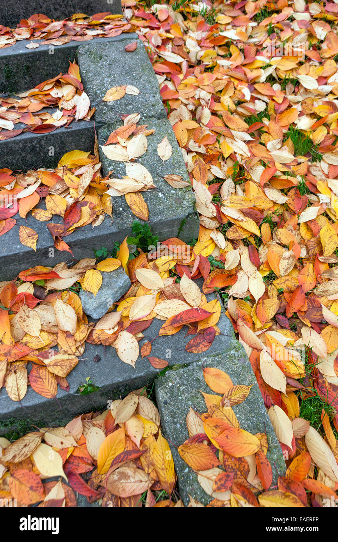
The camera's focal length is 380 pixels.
Range to the yellow leaf at [164, 464]? Use cm. Answer: 66.2 cm
How far does the red leaf at [190, 316] sit from the yellow leaf at [164, 464]? Use cm. Answer: 26.4 cm
Checking: how far is the small grey stone from my camera right now? Use cm. Answer: 76.4 cm
